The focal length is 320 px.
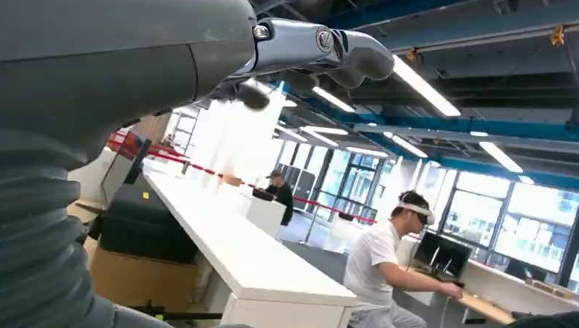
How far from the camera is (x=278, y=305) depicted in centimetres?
39.4

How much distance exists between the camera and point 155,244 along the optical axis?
27.15 inches

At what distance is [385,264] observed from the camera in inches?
66.07

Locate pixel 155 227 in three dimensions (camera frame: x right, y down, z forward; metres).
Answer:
(-0.287, 0.136, 0.687)

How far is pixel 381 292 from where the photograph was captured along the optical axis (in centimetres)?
174.6

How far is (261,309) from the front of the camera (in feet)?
1.261

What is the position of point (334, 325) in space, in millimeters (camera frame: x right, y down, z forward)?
(65, 234, 448)

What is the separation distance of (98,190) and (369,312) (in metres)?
1.476

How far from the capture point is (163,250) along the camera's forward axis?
0.698 meters

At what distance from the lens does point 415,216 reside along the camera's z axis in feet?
5.941

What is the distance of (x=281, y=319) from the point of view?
40.1 centimetres

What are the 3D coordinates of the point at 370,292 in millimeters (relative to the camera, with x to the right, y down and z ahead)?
(454, 719, 1735)

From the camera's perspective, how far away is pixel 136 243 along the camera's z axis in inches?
26.61

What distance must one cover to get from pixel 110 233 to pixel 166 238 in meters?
0.109

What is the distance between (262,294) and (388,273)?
1468 millimetres

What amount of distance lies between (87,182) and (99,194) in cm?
6.8
